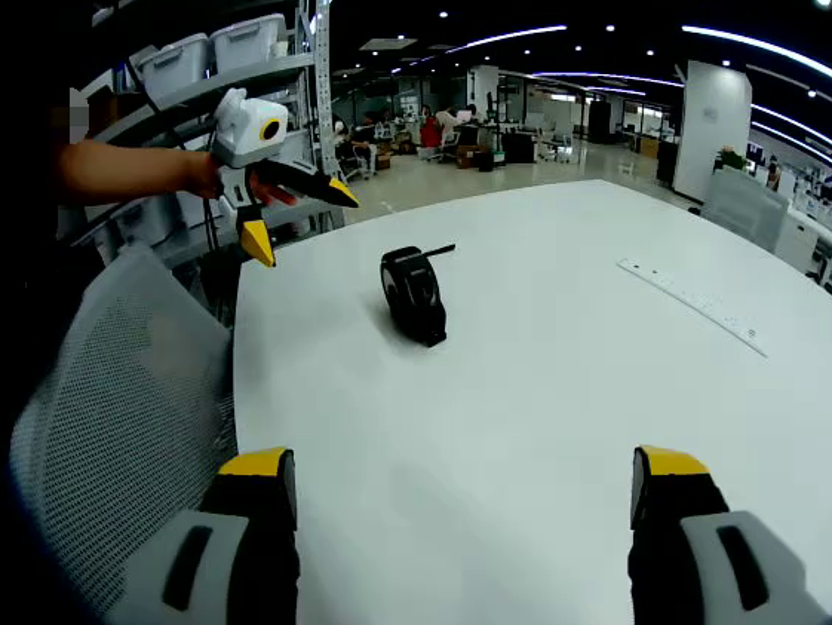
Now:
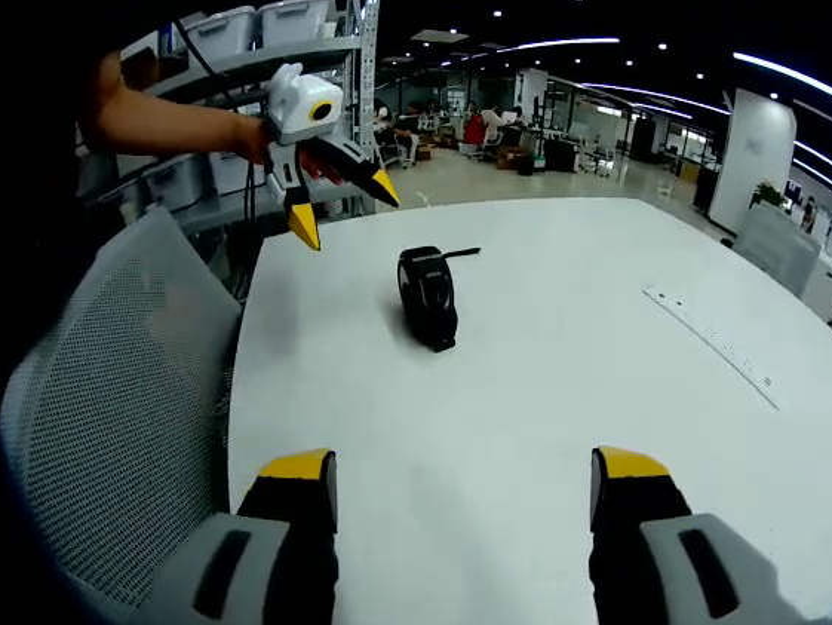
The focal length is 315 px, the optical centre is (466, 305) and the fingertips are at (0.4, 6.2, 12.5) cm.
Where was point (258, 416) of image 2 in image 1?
[256, 438]
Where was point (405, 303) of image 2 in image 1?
[391, 305]
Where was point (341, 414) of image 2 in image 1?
[335, 423]
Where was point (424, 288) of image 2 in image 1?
[411, 286]
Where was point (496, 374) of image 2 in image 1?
[489, 362]
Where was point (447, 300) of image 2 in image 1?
[433, 296]
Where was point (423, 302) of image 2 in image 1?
[410, 299]
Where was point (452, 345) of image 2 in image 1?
[443, 338]
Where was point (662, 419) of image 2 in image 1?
[656, 384]
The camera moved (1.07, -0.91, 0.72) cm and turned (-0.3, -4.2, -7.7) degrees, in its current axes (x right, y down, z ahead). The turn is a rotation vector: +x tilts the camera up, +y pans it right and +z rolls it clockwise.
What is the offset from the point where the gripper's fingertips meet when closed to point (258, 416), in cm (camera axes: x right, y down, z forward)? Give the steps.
Match in image 1: (256, 438)
Lens distortion: too large to triangulate
Depth ≈ 23.1 cm
Right of the camera ≈ -19.1 cm
Down from the camera ≈ 10.2 cm
Offset = (right, down, depth) - fingertips = (-19.1, 10.2, 23.1) - (0.4, 6.2, 12.5) = (-19.5, 4.0, 10.6) cm
Between the fingers? no
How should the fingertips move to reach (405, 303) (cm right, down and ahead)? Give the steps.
Match in image 1: (391, 305)
Lens distortion: too large to triangulate
Depth ≈ 34.2 cm
Right of the camera = (x - centre x) · depth / focal length = (405 - 466) · 34.2 / 315 = -6.6 cm
Down from the camera = (y - centre y) · depth / focal length = (303 - 305) · 34.2 / 315 = -0.2 cm
Offset = (right, down, depth) - fingertips = (-6.6, -0.2, 34.2) - (0.4, 6.2, 12.5) = (-7.0, -6.4, 21.7) cm
Between the fingers? no
